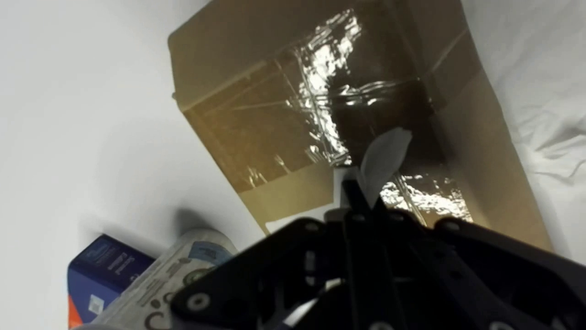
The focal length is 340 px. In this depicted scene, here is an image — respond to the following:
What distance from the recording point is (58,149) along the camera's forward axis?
11.05 inches

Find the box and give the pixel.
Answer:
(366, 115)

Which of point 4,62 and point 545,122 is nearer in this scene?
point 545,122

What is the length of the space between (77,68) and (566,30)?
0.290 m

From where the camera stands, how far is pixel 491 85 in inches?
6.62

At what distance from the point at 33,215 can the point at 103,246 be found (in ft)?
0.298

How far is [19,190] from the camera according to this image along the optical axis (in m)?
0.321

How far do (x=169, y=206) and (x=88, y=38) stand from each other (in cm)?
13.5

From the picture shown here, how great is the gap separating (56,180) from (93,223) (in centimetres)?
5.0

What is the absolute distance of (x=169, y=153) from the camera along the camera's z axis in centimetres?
25.2

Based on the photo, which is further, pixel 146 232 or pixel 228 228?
pixel 146 232

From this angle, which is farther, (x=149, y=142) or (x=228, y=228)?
(x=228, y=228)

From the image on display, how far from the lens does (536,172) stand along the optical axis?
18.6 cm

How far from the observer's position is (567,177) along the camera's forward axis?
18.6 centimetres

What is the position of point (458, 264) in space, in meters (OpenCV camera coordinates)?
(0.045, 0.027, 0.093)

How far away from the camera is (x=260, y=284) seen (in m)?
0.094

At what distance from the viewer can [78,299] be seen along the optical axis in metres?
0.306

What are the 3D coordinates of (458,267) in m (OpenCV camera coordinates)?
(0.044, 0.028, 0.092)

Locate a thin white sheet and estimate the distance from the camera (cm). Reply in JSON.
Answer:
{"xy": [387, 156], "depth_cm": 15.0}
